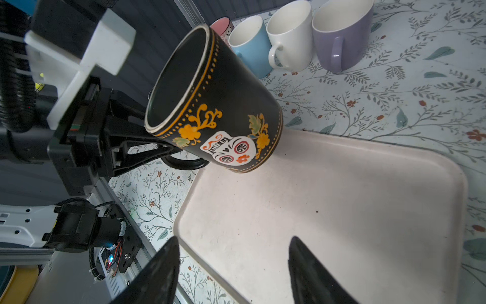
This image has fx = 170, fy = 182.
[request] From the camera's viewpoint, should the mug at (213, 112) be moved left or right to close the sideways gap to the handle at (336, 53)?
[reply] right
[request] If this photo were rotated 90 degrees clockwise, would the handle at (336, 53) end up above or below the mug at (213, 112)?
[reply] below
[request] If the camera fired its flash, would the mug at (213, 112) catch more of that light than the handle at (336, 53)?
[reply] yes
